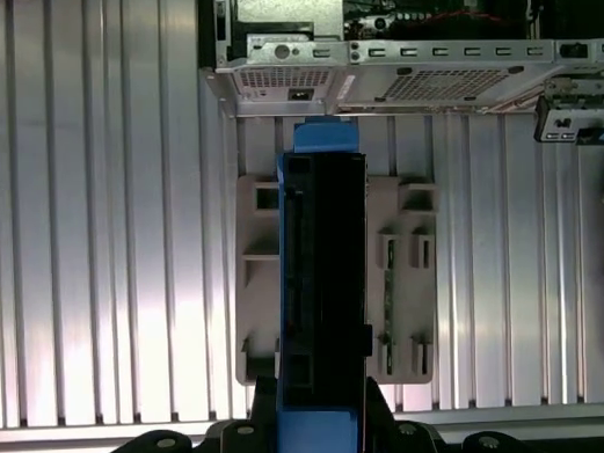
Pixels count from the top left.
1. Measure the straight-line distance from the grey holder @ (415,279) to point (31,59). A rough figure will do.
About 46cm, straight-line.
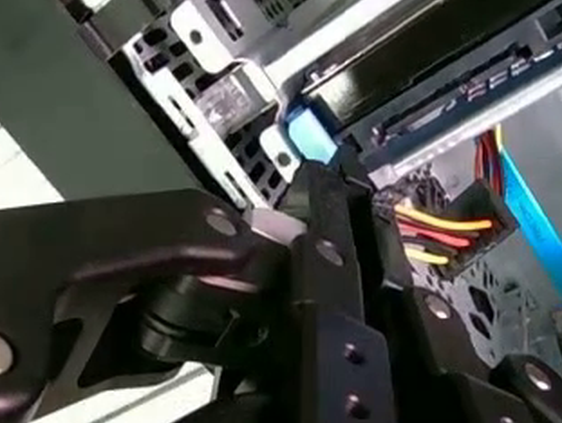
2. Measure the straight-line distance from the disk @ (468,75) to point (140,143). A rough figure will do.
About 8cm, straight-line.
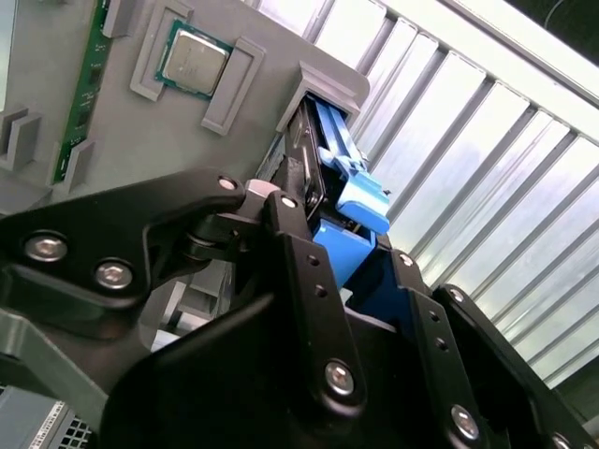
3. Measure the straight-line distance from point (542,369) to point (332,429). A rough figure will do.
About 44cm, straight-line.
